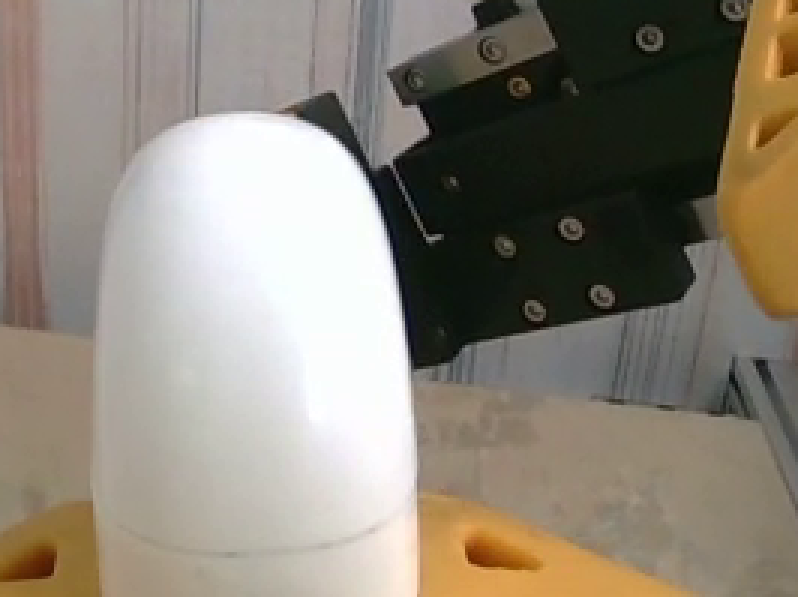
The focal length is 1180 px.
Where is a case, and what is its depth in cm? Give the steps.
Location: (253, 412)
Endpoints: (94, 463), (418, 463)
Apparent span = 418 − 94 = 324 px
Real span ≈ 2.0 cm
Distance from the camera = focal length × real span / apparent span = 1180 × 2.0 / 324 = 7.3 cm
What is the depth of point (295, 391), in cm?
6.8
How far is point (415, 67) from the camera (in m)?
0.250
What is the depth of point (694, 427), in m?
0.681
